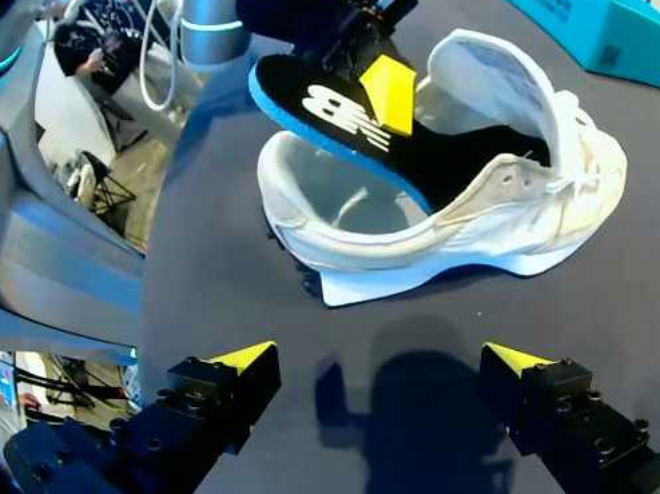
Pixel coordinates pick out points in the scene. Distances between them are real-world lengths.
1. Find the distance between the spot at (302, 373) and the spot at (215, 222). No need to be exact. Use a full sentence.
Between the spot at (302, 373) and the spot at (215, 222), the distance is 18 cm.
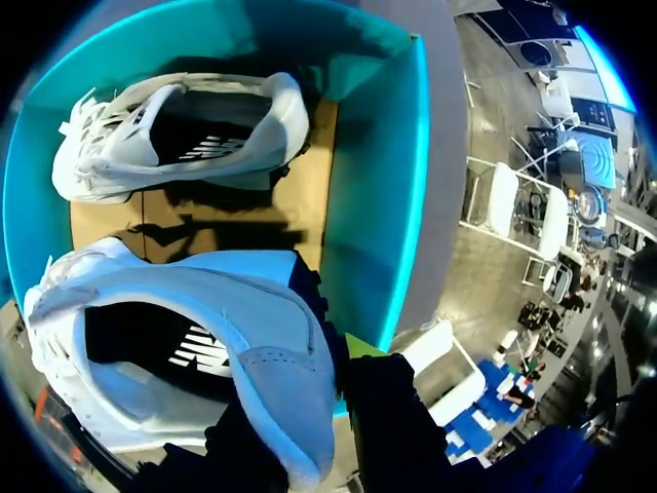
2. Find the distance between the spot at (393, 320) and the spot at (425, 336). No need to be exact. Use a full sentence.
Between the spot at (393, 320) and the spot at (425, 336), the distance is 102 cm.
